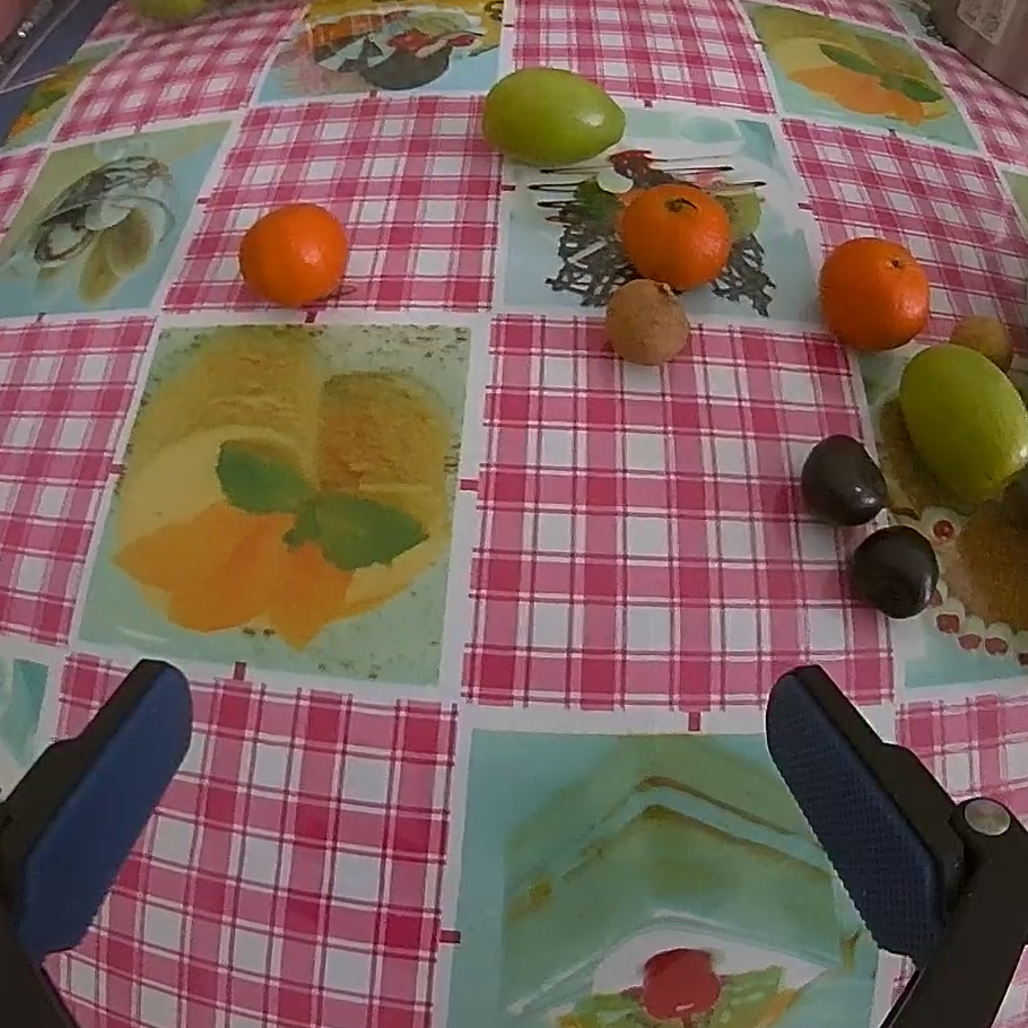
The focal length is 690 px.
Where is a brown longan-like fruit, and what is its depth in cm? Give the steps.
Location: (644, 321)
Opposite edges: (604, 323), (688, 323)
Span in the image = 688 - 604 = 84 px
True span ~ 2.5 cm
Distance = focal length * true span / span in the image = 690 * 2.5 / 84 = 20.5 cm
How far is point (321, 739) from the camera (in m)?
0.168
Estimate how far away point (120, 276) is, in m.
0.245
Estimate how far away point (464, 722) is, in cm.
16.8
